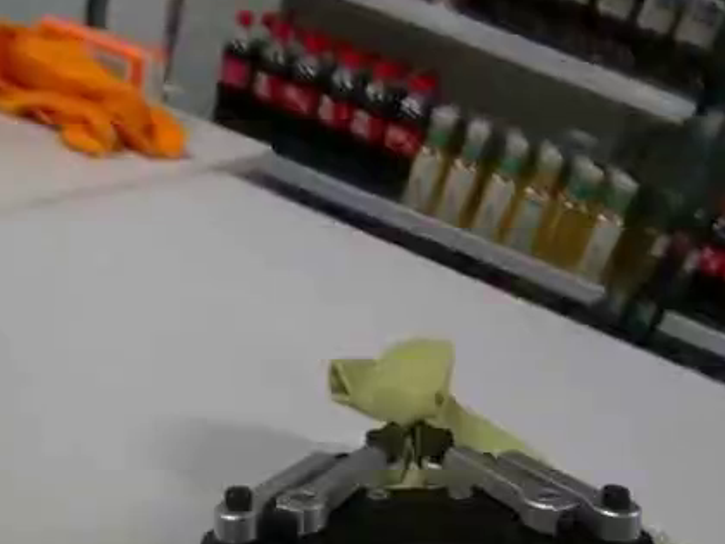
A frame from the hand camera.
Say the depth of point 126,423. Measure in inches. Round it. 10 inches.
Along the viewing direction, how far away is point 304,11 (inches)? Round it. 55 inches.
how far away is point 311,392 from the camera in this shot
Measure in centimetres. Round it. 33 centimetres.
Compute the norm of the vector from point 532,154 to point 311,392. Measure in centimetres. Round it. 91 centimetres.
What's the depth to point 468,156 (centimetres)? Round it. 110 centimetres.
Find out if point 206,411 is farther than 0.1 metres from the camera Yes.
